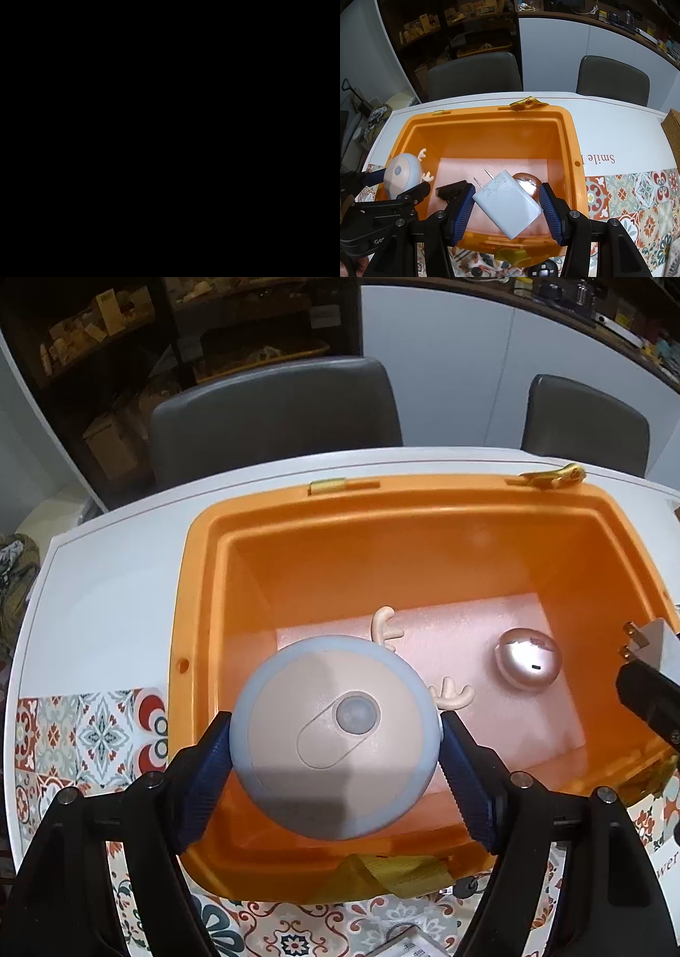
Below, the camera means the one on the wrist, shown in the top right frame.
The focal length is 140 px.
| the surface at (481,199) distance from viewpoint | 99mm |
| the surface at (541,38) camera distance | 609mm |
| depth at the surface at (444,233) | 57mm |
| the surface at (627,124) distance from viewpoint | 356mm |
